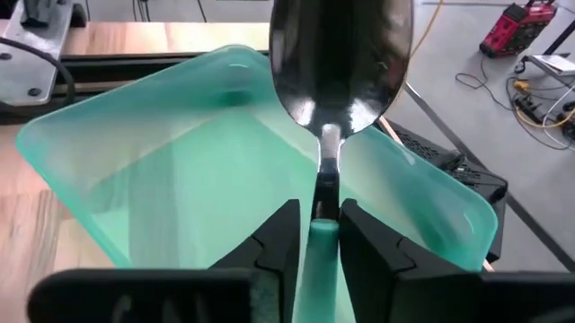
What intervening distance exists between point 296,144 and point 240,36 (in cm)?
20.8

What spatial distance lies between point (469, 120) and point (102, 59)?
2091mm

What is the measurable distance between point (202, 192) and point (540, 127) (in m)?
2.492

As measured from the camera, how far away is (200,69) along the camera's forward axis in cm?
26.5

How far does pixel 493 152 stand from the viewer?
172.1 centimetres

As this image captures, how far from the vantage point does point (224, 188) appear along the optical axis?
0.243 m

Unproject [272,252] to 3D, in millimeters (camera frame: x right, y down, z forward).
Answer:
(-4, 20, 66)

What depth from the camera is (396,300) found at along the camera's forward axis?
0.061 m

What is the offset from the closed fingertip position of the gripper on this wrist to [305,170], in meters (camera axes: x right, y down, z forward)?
(0.002, -0.011, 0.158)

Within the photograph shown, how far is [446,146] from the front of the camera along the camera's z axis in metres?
1.669

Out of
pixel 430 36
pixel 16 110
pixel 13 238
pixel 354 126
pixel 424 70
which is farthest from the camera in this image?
pixel 430 36

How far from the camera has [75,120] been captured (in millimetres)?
206

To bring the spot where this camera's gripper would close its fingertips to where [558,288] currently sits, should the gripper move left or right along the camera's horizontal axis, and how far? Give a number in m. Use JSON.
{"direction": "right", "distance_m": 0.021}

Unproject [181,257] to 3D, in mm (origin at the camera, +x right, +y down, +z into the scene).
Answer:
(-77, 67, 203)

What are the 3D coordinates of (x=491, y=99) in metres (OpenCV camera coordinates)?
(1.459, -0.461, 2.103)

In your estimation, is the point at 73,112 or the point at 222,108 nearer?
the point at 73,112

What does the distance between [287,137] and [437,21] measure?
127.33 inches

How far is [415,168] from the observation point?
23.1 cm

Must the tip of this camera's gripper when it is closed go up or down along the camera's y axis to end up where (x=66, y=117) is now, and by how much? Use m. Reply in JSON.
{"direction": "up", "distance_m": 0.049}

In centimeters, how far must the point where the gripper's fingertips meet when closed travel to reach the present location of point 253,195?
14.0

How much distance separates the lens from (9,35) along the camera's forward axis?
0.909 ft

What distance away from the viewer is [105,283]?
35 mm

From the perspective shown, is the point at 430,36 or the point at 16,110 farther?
the point at 430,36

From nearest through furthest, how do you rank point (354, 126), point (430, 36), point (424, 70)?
1. point (354, 126)
2. point (424, 70)
3. point (430, 36)

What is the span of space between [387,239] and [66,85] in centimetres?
31.6

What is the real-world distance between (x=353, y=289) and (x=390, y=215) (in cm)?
16.8

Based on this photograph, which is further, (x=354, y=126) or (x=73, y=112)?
(x=73, y=112)
